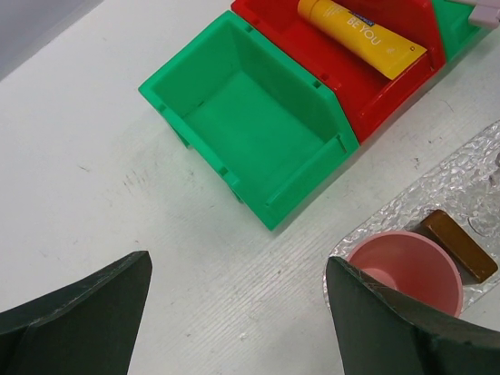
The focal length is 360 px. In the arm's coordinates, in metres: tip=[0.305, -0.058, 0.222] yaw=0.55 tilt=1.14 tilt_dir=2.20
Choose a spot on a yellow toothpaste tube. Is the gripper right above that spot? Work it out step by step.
Yellow toothpaste tube: pixel (387, 50)
Spot straight below the gripper: (280, 292)
Error right in the image ~ 0.110 m
Error up in the image ~ 0.229 m
Image right, in the arm's axes = (cos(yaw), sin(yaw)) = (cos(0.55), sin(0.55)) = (0.853, 0.523)
Image up, in the arm's axes = (-sin(yaw), cos(yaw)) = (-0.523, 0.853)
Move = error right * image right + error up * image up = 0.110 * (0.853, 0.523) + 0.229 * (-0.523, 0.853) = (-0.026, 0.253) m
Goal = tip + move = (0.305, -0.058) + (-0.026, 0.253) = (0.279, 0.195) m
Length of the move = sqrt((-0.026)**2 + 0.253**2) = 0.254 m
Lined up (within 0.02 m)? 0.254 >= 0.02, so no
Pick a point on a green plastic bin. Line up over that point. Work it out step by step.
Green plastic bin: pixel (271, 129)
Spot straight below the gripper: (280, 292)
Error right in the image ~ -0.008 m
Error up in the image ~ 0.175 m
Image right, in the arm's axes = (cos(yaw), sin(yaw)) = (cos(0.55), sin(0.55)) = (0.853, 0.523)
Image up, in the arm's axes = (-sin(yaw), cos(yaw)) = (-0.523, 0.853)
Move = error right * image right + error up * image up = -0.008 * (0.853, 0.523) + 0.175 * (-0.523, 0.853) = (-0.098, 0.145) m
Goal = tip + move = (0.305, -0.058) + (-0.098, 0.145) = (0.207, 0.087) m
Length of the move = sqrt((-0.098)**2 + 0.145**2) = 0.175 m
Lined up before moving (within 0.02 m)? 0.175 >= 0.02, so no
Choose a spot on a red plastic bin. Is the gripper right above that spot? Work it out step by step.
Red plastic bin: pixel (356, 85)
Spot straight below the gripper: (280, 292)
Error right in the image ~ 0.085 m
Error up in the image ~ 0.220 m
Image right, in the arm's axes = (cos(yaw), sin(yaw)) = (cos(0.55), sin(0.55)) = (0.853, 0.523)
Image up, in the arm's axes = (-sin(yaw), cos(yaw)) = (-0.523, 0.853)
Move = error right * image right + error up * image up = 0.085 * (0.853, 0.523) + 0.220 * (-0.523, 0.853) = (-0.043, 0.232) m
Goal = tip + move = (0.305, -0.058) + (-0.043, 0.232) = (0.262, 0.174) m
Length of the move = sqrt((-0.043)**2 + 0.232**2) = 0.236 m
Lined up (within 0.02 m)? 0.236 >= 0.02, so no
